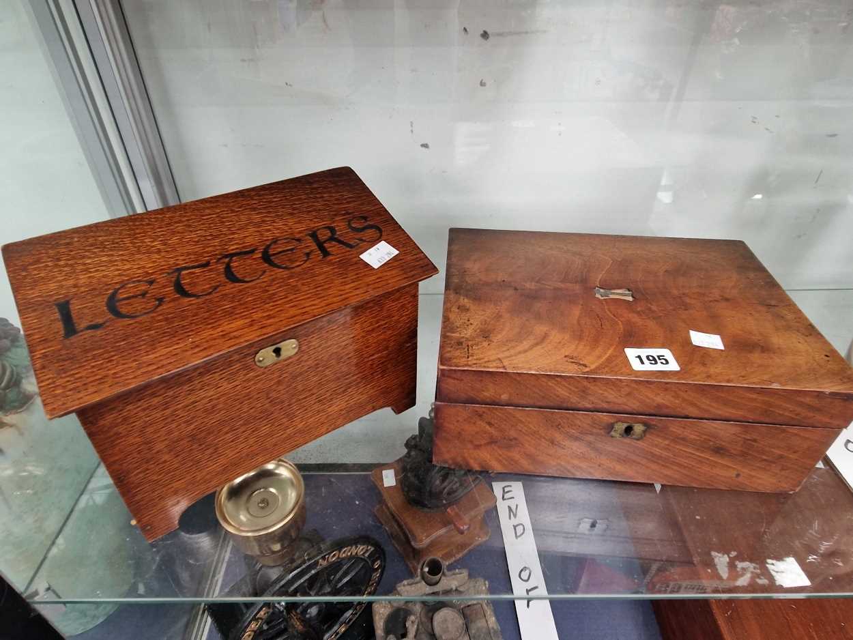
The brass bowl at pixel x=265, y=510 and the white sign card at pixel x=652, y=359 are 0.366 m apart.
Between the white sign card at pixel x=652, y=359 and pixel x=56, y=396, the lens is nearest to pixel x=56, y=396.
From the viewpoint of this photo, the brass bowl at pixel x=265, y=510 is 0.645 m away.
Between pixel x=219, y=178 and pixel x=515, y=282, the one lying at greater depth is pixel x=219, y=178.
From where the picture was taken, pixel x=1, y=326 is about 0.664 m away.
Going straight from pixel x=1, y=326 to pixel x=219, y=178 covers 0.257 m.
